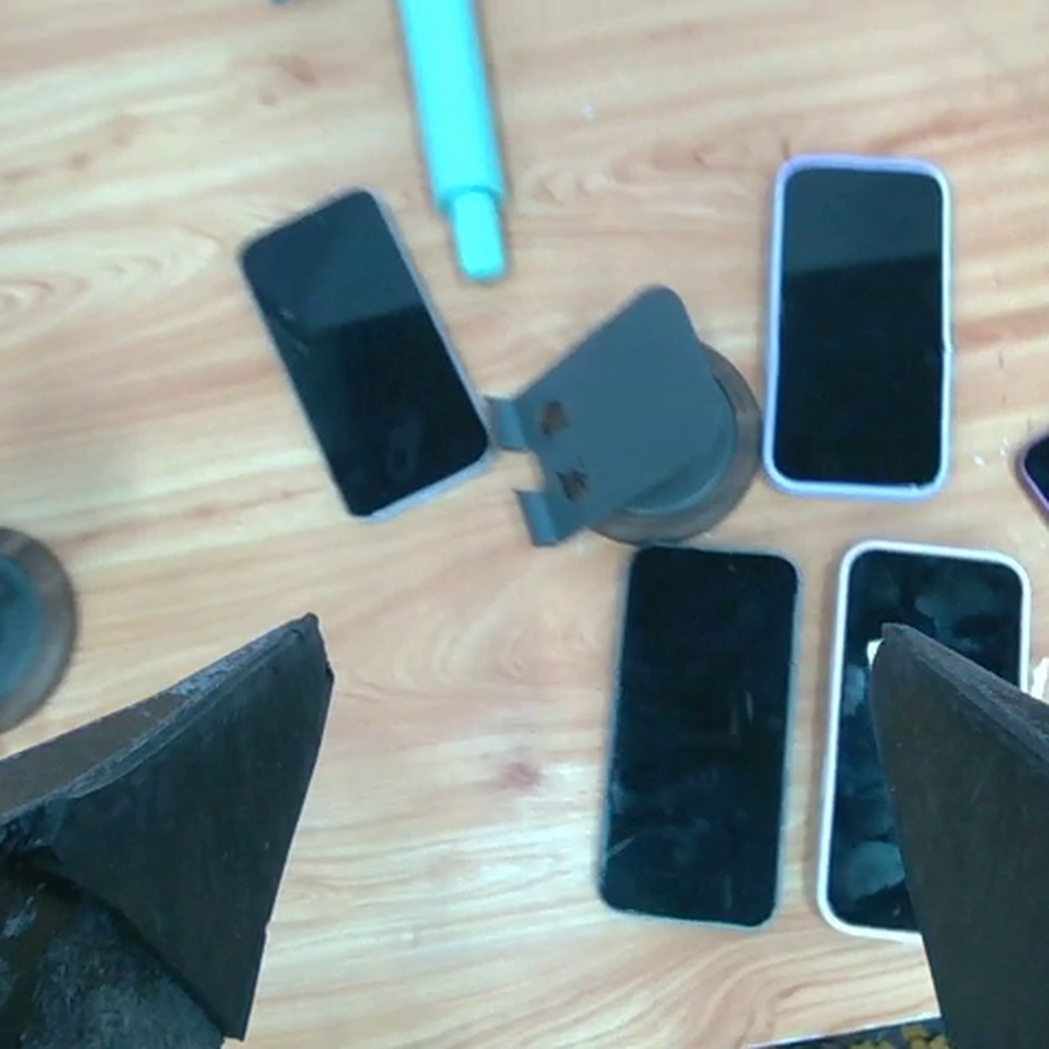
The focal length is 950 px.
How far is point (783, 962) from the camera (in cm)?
36.3
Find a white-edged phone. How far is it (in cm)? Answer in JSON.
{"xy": [947, 591], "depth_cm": 37.7}
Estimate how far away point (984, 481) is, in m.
0.395
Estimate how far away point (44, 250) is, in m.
0.446
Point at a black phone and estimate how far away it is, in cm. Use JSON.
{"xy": [355, 328], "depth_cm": 41.8}
